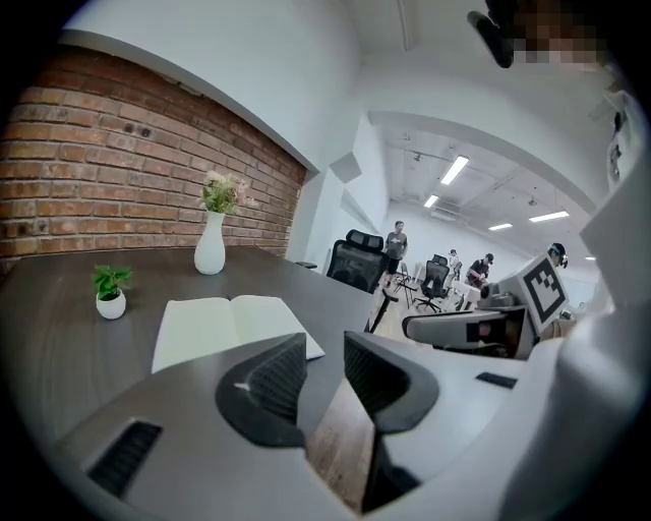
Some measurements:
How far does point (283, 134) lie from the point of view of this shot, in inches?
~26.3 inches.
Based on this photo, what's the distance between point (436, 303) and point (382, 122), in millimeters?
~3655 millimeters.
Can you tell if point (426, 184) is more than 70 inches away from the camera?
Yes.
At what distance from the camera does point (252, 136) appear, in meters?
~0.643 meters.
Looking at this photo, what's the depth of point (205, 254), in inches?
~15.8 inches.
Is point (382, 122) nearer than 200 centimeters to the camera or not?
Yes.
